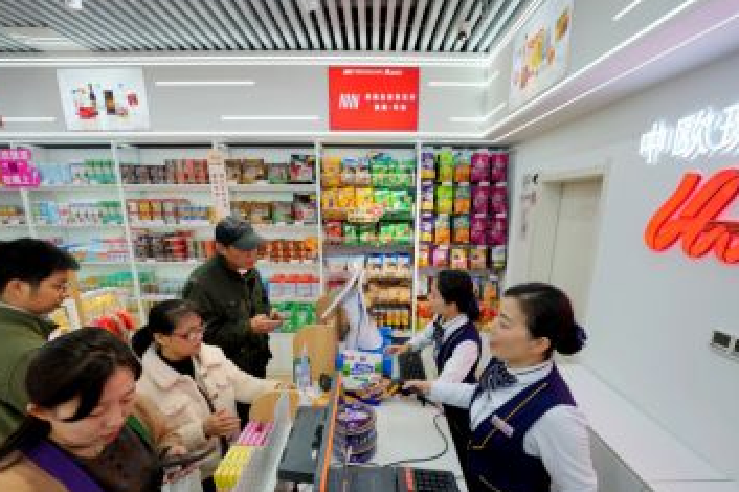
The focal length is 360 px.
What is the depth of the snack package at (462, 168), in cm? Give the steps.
Edge pixels: (463, 150), (462, 183)
True span: about 37.9 cm
Apparent span = sqrt((463 - 462)^2 + (183 - 150)^2) = 33 px
Distance = focal length * true span / apparent span = 360 * 37.9 / 33 = 413.5 cm
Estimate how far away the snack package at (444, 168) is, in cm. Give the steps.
Edge pixels: (446, 149), (445, 183)
True span: about 39.3 cm
Apparent span = sqrt((446 - 445)^2 + (183 - 149)^2) = 34 px
Distance = focal length * true span / apparent span = 360 * 39.3 / 34 = 416.1 cm
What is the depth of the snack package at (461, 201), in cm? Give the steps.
Edge pixels: (462, 183), (462, 214)
True span: about 35.7 cm
Apparent span = 214 - 183 = 31 px
Distance = focal length * true span / apparent span = 360 * 35.7 / 31 = 414.6 cm
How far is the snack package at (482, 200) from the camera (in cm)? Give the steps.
Edge pixels: (481, 183), (481, 213)
True span: about 35.5 cm
Apparent span = 213 - 183 = 30 px
Distance = focal length * true span / apparent span = 360 * 35.5 / 30 = 426.0 cm
